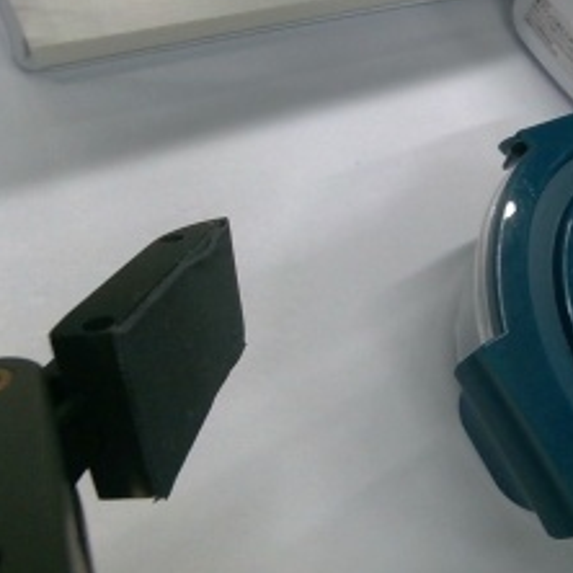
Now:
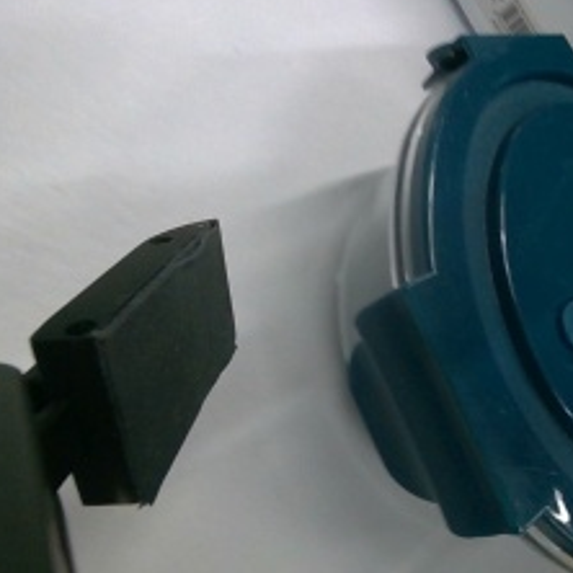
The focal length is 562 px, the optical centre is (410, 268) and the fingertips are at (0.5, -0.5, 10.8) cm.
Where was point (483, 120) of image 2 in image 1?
[545, 196]
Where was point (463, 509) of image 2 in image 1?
[555, 516]
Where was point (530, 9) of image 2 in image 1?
out of view
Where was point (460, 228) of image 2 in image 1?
[526, 293]
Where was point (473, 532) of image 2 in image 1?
[566, 535]
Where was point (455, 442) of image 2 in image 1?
[538, 462]
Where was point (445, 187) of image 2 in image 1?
[510, 263]
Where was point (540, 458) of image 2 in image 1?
out of view
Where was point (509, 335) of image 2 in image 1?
out of view
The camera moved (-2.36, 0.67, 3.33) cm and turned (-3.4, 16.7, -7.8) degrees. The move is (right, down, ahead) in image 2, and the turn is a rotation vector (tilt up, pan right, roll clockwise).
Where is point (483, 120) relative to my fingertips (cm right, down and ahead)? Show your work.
Same point in image 1: (545, 196)
Lens distortion: small
Without the rotation = (545, 196) rotated by (3.4, -16.7, 7.8) degrees = (390, 172)
Shift in x = 390 - 483 = -93 px
Pixels from centre = 390 - 410 = -20 px
Depth = (focal length * move right - pixels from centre * move ahead) / shift = (562 * (-2.36) - (-20) * 3.33) / (-93) = (-1326.32 - (-66.6)) / (-93) = -1259.72 / (-93) = 13.5 cm
Right of the camera = (x - centre x) * depth / focal length = (483 - 410) * 13.5 / 562 = 1.8 cm
Down from the camera = (y - centre y) * depth / focal length = (120 - 268) * 13.5 / 562 = -3.6 cm
Offset = (right, down, depth) - fingertips = (1.8, -3.6, 13.5) - (0.5, -0.5, 10.8) = (1.3, -3.1, 2.7) cm
Between the fingers? no
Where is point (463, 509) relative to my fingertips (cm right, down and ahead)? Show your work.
Same point in image 1: (555, 516)
Lens distortion: small
Without the rotation = (555, 516) rotated by (3.4, -16.7, 7.8) degrees = (356, 478)
Shift in x = 356 - 463 = -107 px
Pixels from centre = 356 - 410 = -54 px
Depth = (focal length * move right - pixels from centre * move ahead) / shift = (562 * (-2.36) - (-54) * 3.33) / (-107) = (-1326.32 - (-179.82)) / (-107) = -1146.5 / (-107) = 10.7 cm
Right of the camera = (x - centre x) * depth / focal length = (463 - 410) * 10.7 / 562 = 1.0 cm
Down from the camera = (y - centre y) * depth / focal length = (509 - 268) * 10.7 / 562 = 4.6 cm
Offset = (right, down, depth) - fingertips = (1.0, 4.6, 10.7) - (0.5, -0.5, 10.8) = (0.5, 5.1, -0.1) cm
Between the fingers? no
